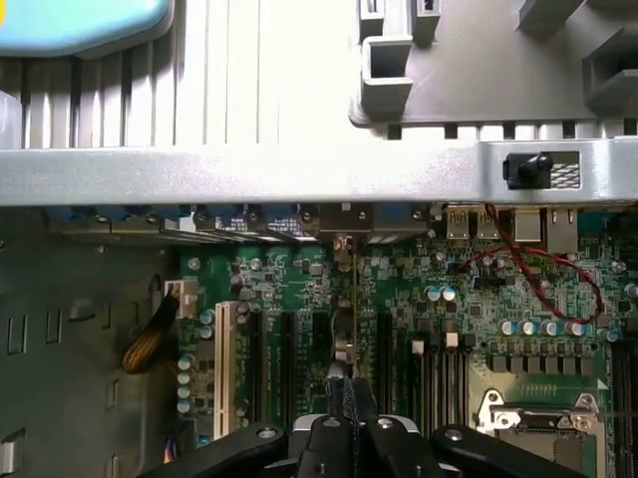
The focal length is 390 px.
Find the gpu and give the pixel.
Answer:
(355, 309)

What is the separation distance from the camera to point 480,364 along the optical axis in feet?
0.806

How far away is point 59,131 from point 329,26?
0.714ft

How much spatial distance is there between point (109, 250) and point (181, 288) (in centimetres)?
5.3

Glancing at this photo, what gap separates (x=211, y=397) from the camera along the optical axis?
25.7 centimetres

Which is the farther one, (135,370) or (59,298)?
(135,370)

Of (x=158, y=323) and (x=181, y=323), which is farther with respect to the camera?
(x=181, y=323)

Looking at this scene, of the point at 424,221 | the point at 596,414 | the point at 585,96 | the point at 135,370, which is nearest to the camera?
the point at 424,221

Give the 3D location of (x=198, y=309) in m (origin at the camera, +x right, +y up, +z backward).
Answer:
(-0.079, -0.044, -0.261)

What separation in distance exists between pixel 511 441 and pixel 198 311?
215 mm

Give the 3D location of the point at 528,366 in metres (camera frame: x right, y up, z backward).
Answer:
(0.129, -0.075, -0.238)

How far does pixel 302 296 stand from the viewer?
0.843ft

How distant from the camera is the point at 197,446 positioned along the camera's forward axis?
25.0 centimetres

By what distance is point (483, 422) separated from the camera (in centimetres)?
24.2

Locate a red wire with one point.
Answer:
(544, 275)

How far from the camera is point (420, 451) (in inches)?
3.54

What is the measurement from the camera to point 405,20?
271 millimetres

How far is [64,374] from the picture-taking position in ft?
0.550

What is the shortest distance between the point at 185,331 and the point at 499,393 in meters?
0.206
